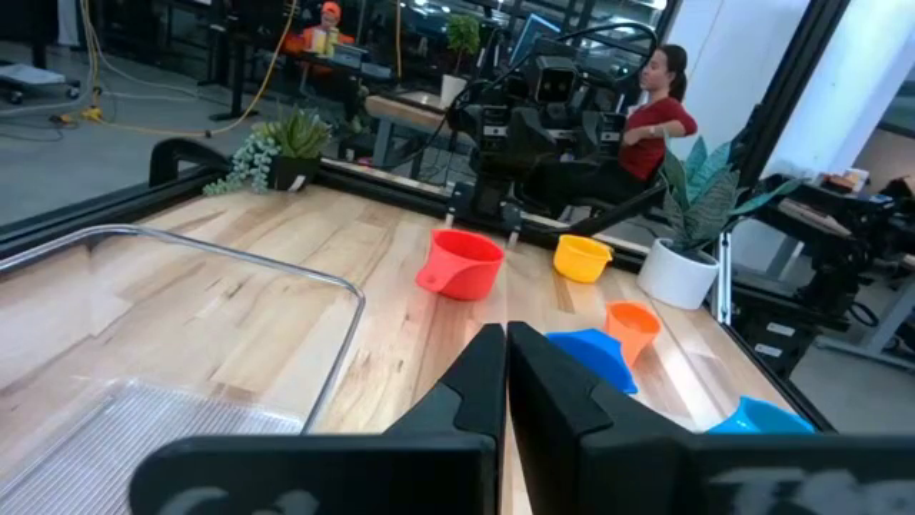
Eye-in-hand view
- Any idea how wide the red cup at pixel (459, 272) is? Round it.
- 8 cm
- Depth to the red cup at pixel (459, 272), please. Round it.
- 50 cm
